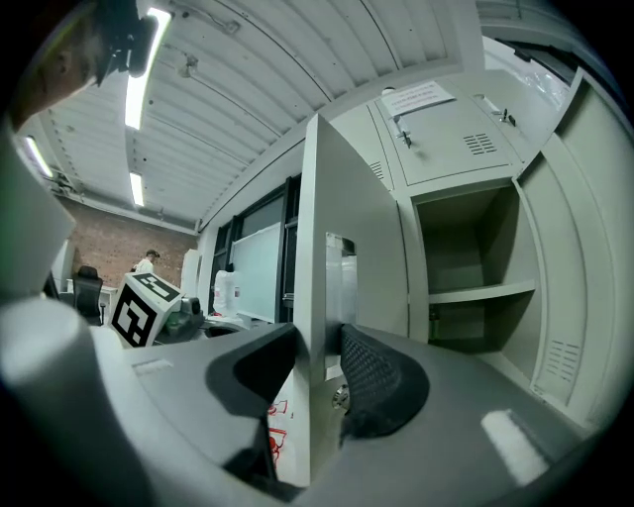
| Euclidean distance point (x=233, y=208) to the door at pixel (x=319, y=248) (metres) | 3.22 |
| Euclidean distance point (x=213, y=223) to point (x=231, y=136) (metres) | 2.56 |
| Euclidean distance point (x=306, y=363) to point (x=236, y=215) (metres) | 3.48 |
| Euclidean distance point (x=281, y=183) to point (x=220, y=260) (metres) | 2.31 |
| depth of the door at pixel (x=319, y=248) (metres) | 0.11 |
| point (x=236, y=215)/point (x=281, y=183) closer to camera | point (x=281, y=183) |
| nearest pick (point (x=306, y=363), point (x=233, y=208)) | point (x=306, y=363) |
| point (x=213, y=223) observed depth (metres) | 3.34 |
